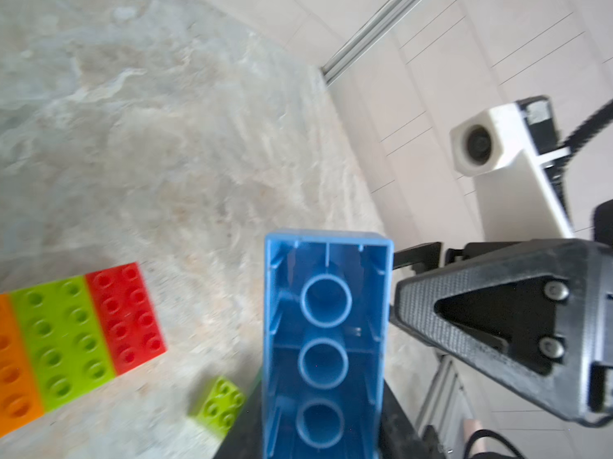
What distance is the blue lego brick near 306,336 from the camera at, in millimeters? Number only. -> 85
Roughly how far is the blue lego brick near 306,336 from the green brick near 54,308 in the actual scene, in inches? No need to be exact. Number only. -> 6
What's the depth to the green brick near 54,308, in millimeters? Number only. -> 156
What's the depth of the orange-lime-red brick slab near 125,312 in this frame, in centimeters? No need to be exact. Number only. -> 18
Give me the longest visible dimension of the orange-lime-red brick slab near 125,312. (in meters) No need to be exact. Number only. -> 0.06
